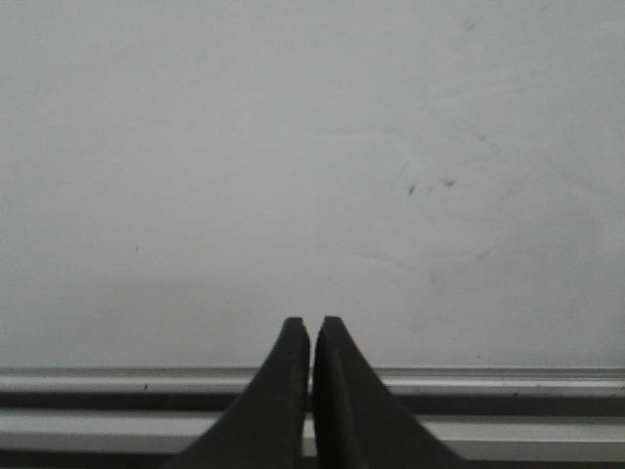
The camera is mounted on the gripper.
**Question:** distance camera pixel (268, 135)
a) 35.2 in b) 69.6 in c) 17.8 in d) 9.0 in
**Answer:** d) 9.0 in

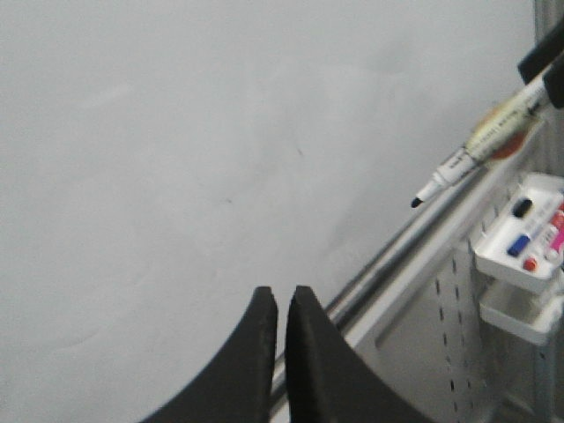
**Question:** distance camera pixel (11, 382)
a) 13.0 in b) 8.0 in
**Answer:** b) 8.0 in

